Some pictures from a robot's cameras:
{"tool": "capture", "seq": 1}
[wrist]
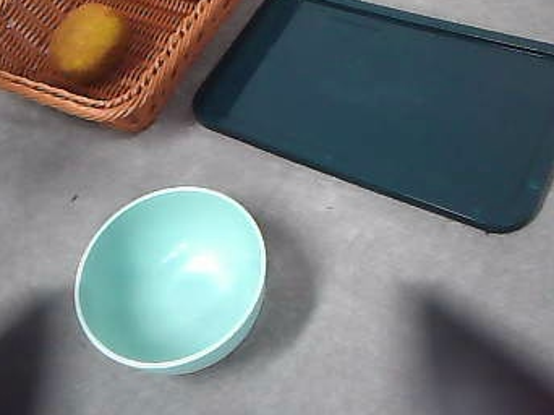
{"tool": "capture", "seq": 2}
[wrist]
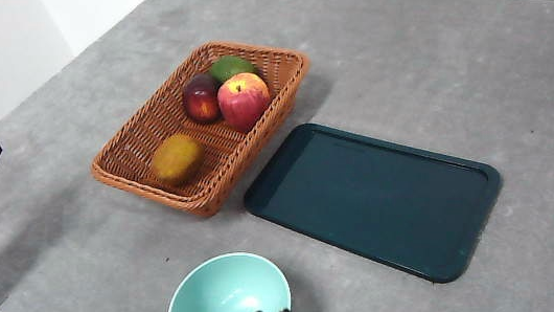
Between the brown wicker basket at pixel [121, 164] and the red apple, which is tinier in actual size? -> The red apple.
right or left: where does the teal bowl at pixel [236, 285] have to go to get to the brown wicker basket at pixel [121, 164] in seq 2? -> Left.
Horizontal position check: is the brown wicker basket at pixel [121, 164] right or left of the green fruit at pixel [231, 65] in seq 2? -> Left.
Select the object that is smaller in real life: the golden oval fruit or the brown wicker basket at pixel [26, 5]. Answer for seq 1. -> The golden oval fruit.
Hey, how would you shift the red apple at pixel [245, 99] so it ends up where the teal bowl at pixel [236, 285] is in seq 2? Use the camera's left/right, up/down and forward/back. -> Left by 0.003 meters, down by 0.222 meters, back by 0.121 meters.
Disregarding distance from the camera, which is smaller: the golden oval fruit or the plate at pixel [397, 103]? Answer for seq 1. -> The golden oval fruit.
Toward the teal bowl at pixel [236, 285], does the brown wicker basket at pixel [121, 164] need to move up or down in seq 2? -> Down.
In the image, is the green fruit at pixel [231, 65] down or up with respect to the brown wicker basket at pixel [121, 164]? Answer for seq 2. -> Up.
